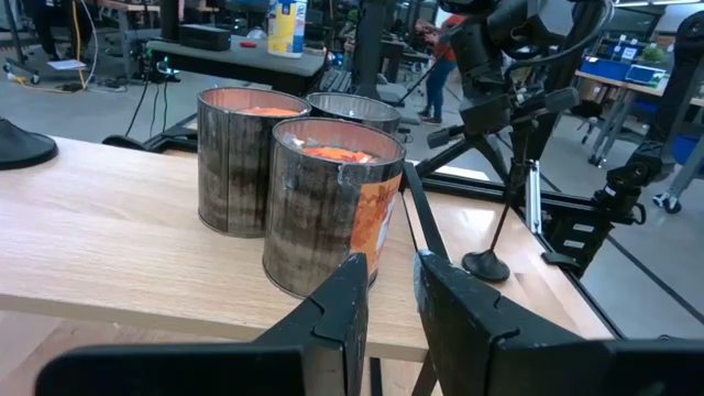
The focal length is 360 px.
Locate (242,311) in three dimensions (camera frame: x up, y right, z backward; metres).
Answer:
(-0.058, -0.059, -0.188)

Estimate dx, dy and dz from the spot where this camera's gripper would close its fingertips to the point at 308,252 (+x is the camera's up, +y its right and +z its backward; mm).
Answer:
(-8, -35, -81)

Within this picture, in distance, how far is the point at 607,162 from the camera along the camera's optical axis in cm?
402.1

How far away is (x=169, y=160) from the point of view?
33.1cm

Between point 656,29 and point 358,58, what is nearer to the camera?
point 358,58

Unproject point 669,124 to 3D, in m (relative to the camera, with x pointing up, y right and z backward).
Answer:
(0.141, 0.575, -0.643)

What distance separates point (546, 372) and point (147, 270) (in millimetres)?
214

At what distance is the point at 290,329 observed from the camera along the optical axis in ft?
0.202

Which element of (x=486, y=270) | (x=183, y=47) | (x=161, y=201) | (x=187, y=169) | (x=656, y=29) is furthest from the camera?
(x=656, y=29)

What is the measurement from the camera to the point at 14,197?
24.0cm

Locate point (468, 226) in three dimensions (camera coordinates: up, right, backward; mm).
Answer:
(-44, 205, -645)

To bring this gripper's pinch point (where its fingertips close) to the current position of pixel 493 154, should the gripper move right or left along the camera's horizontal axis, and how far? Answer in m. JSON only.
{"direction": "right", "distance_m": 0.172}

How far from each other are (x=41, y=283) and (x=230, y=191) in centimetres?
10.6

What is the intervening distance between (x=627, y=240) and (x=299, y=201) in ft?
11.227

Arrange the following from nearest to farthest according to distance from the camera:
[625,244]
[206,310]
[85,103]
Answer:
[206,310], [625,244], [85,103]

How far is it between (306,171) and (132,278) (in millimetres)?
118

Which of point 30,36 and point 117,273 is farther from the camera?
point 30,36

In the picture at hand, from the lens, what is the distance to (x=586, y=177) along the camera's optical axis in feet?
11.367

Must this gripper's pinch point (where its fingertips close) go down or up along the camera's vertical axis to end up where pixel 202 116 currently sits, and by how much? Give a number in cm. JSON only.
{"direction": "up", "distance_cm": 7.2}

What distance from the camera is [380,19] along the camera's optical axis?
0.640m

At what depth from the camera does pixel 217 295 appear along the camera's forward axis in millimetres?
195

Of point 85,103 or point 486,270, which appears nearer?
point 486,270

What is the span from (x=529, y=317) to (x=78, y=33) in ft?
16.723

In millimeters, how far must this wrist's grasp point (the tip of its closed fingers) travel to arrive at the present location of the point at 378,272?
133

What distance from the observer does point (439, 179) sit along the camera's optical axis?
78.3cm

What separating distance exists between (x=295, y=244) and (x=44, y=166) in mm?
240

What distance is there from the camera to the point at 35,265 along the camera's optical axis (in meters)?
0.191
